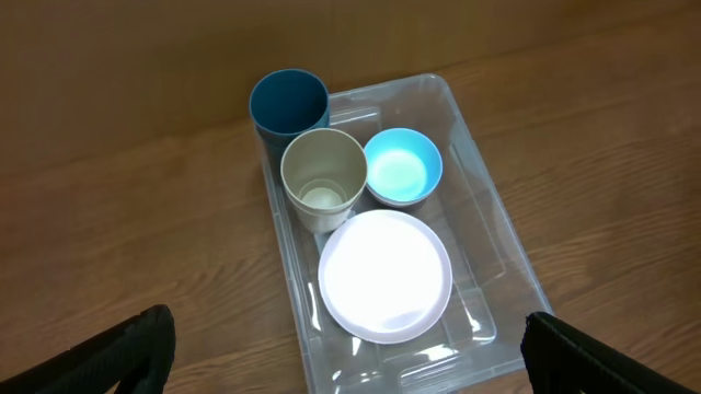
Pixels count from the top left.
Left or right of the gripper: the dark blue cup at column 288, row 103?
Left, as far as I can tell.
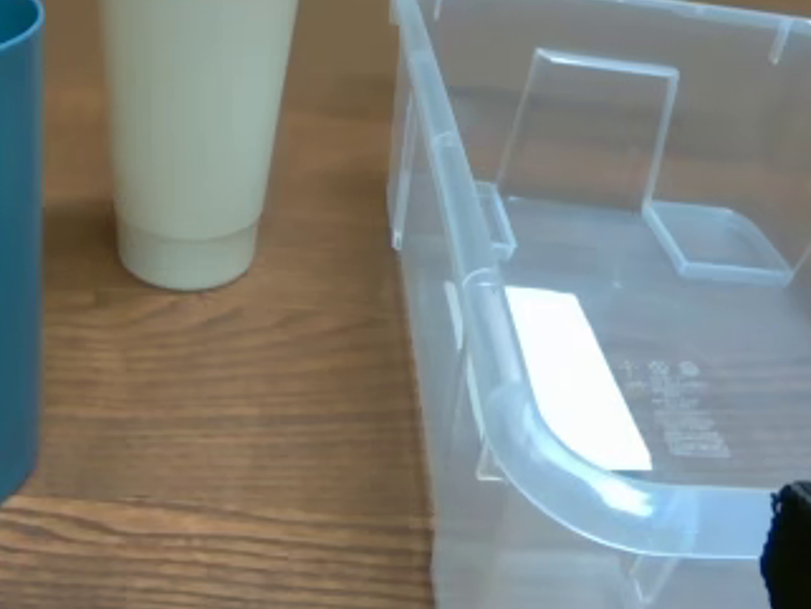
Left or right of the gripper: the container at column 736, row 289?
Right, as far as I can tell.
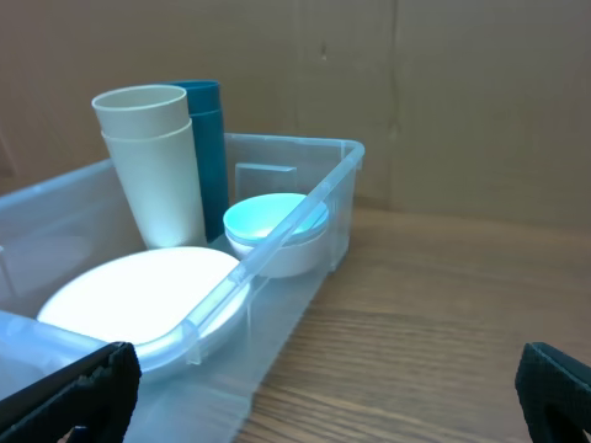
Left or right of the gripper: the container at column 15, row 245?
Left, as far as I can tell.
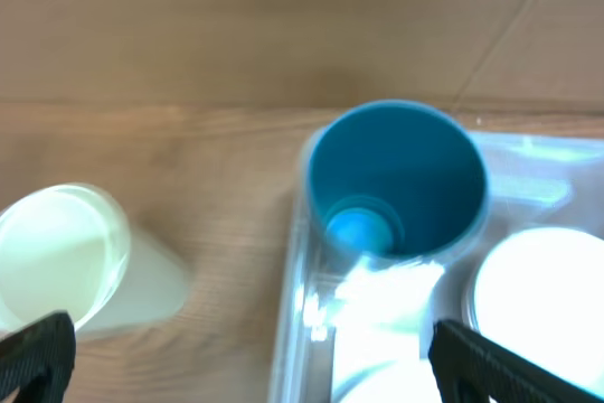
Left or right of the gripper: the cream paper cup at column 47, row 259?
Left, as far as I can tell.
